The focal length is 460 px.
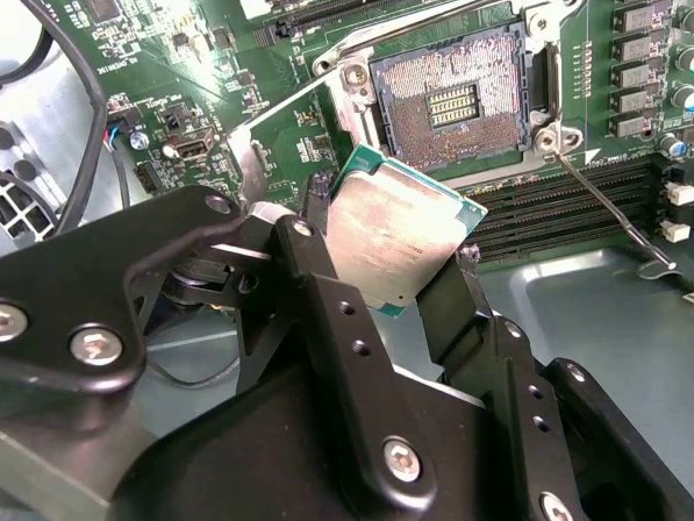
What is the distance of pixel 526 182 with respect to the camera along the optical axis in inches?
8.21

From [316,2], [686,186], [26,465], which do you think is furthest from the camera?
[686,186]

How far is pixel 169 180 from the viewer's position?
214mm

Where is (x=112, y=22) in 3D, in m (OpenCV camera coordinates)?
(-0.090, -0.091, 0.175)

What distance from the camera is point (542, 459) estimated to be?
0.078m

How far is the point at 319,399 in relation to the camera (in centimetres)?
7.6

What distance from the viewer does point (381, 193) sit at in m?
0.137

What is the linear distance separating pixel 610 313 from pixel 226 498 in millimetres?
199

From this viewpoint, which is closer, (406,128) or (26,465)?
(26,465)

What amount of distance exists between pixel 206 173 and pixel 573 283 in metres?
0.183

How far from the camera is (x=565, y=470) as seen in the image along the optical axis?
0.078m

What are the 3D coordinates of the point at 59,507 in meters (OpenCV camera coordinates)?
(-0.036, 0.031, 0.058)

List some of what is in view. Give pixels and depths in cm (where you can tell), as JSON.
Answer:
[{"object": "cpu cover", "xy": [251, 156], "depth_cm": 14.8}, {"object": "thin wire lever", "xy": [609, 208]}]

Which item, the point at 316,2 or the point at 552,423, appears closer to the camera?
the point at 552,423

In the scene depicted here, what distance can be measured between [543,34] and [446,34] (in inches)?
1.39

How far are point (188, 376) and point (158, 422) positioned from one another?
0.091ft

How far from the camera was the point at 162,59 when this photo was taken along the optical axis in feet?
0.597

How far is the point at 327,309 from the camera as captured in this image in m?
0.087
